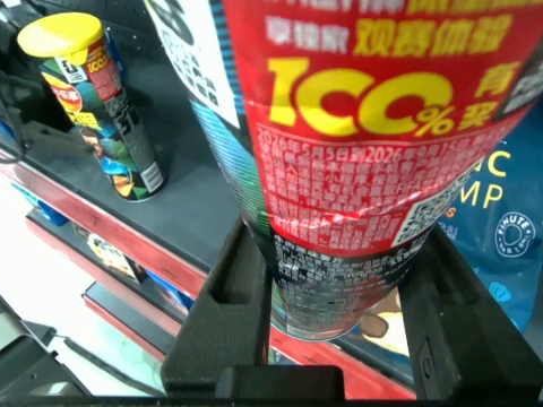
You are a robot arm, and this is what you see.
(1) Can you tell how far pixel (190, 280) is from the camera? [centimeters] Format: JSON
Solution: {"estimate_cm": 43.0}
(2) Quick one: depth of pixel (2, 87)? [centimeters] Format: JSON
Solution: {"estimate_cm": 43.7}
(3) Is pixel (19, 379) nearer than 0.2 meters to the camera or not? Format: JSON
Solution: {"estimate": false}
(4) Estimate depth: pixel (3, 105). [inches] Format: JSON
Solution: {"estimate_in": 17.6}
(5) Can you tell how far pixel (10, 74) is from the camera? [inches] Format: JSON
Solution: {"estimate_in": 17.1}
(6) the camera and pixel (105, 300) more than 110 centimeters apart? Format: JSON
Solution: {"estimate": true}
